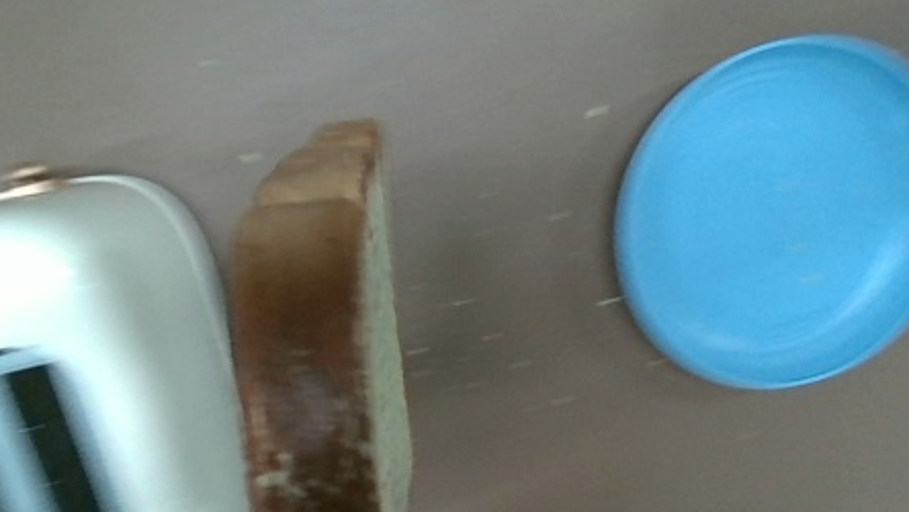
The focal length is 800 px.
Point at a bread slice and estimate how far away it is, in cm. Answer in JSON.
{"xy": [316, 347], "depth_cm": 11.1}
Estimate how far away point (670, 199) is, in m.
0.46
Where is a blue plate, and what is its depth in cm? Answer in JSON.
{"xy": [793, 199], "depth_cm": 46.4}
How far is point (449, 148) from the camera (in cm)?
45.1
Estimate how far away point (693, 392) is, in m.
0.50
